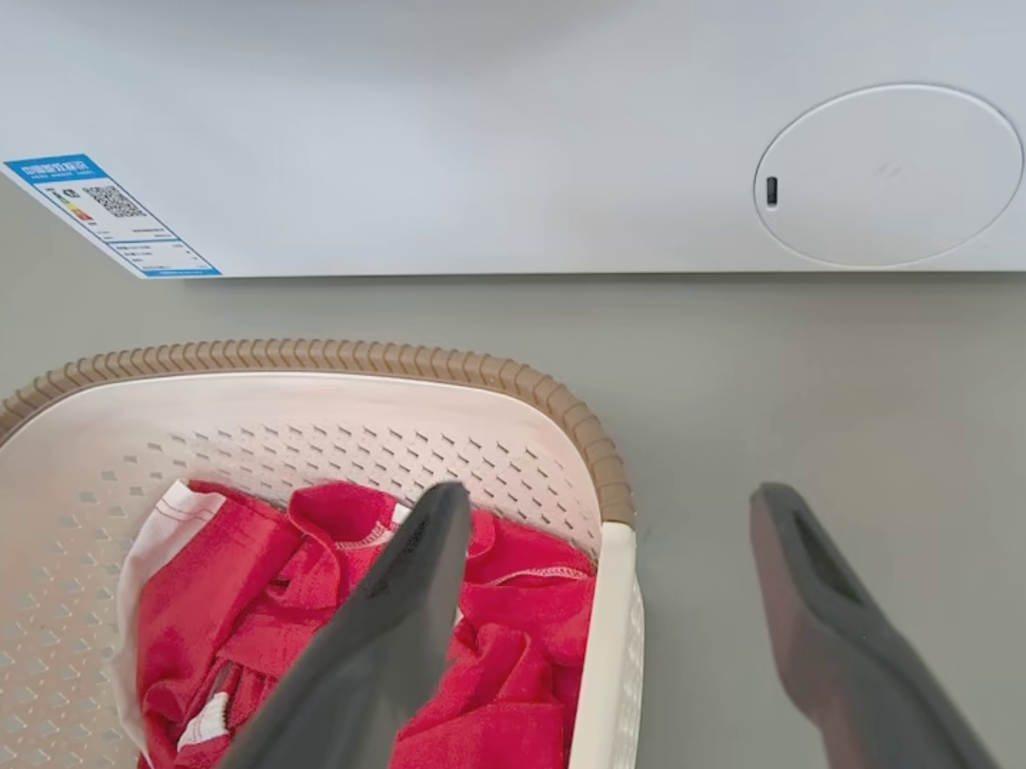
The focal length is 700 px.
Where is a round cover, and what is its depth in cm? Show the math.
Pixel: (889, 173)
Endpoints: (755, 175), (1020, 175)
Span in the image = 1020 - 755 = 265 px
Actual span ~ 9.9 cm
Depth = focal length * actual span / span in the image = 700 * 9.9 / 265 = 26.2 cm
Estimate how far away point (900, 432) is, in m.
0.344
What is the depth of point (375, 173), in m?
0.335
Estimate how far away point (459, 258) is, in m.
0.393
